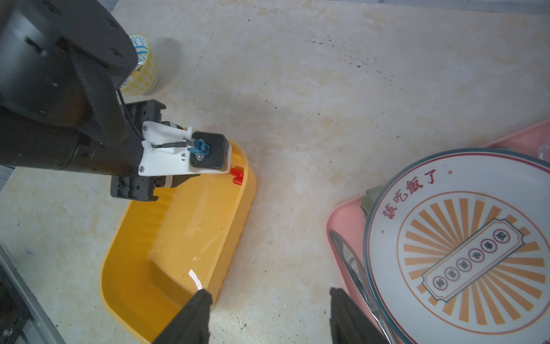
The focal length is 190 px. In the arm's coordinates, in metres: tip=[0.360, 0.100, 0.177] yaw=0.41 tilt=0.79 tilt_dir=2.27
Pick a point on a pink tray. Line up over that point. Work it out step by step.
Pink tray: pixel (346, 221)
Spot straight below the gripper: (308, 262)
Gap right in the image ≈ 0.050 m
Gap up in the image ≈ 0.048 m
Image right, in the arm's axes = (cos(yaw), sin(yaw)) = (cos(0.41), sin(0.41)) = (0.917, 0.399)
Image up, in the arm's axes = (-sin(yaw), cos(yaw)) = (-0.399, 0.917)
Move = gap right · image right + gap up · image up = 0.050 · (0.917, 0.399) + 0.048 · (-0.399, 0.917) = (0.027, 0.064) m
Target = tip + move = (0.360, 0.100) + (0.027, 0.064) = (0.387, 0.164) m
Distance to move = √(0.027² + 0.064²) = 0.069 m
Lined up to begin with (within 0.02 m)? 0.069 ≥ 0.02, so no
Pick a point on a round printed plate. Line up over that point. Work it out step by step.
Round printed plate: pixel (457, 248)
Spot straight below the gripper: (308, 262)
Gap right in the image ≈ 0.154 m
Gap up in the image ≈ 0.019 m
Image right, in the arm's axes = (cos(yaw), sin(yaw)) = (cos(0.41), sin(0.41)) = (0.917, 0.399)
Image up, in the arm's axes = (-sin(yaw), cos(yaw)) = (-0.399, 0.917)
Move = gap right · image right + gap up · image up = 0.154 · (0.917, 0.399) + 0.019 · (-0.399, 0.917) = (0.134, 0.079) m
Target = tip + move = (0.360, 0.100) + (0.134, 0.079) = (0.494, 0.179) m
Distance to move = √(0.134² + 0.079²) = 0.156 m
Lined up to begin with (within 0.02 m)? 0.156 ≥ 0.02, so no
